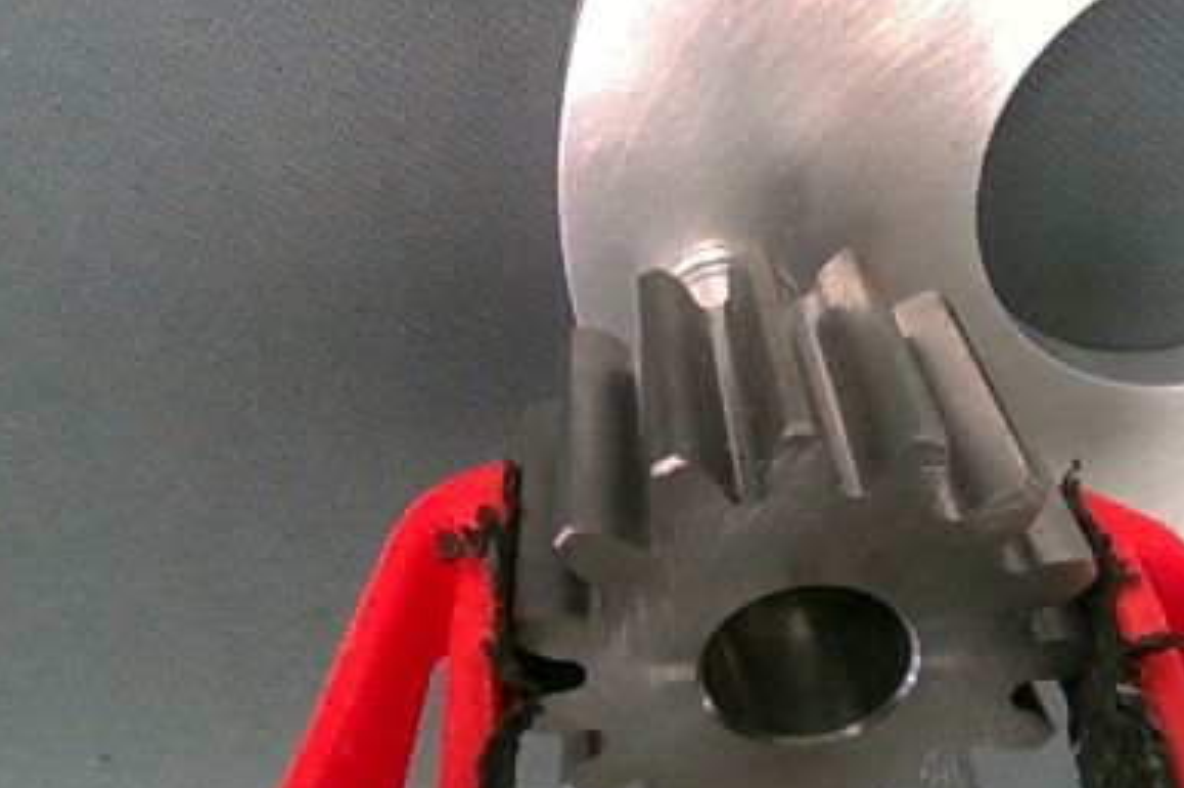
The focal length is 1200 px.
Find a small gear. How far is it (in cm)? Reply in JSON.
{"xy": [805, 565], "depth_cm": 8.0}
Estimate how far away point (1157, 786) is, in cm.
7.2
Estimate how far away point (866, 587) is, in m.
0.081
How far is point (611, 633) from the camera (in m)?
0.081
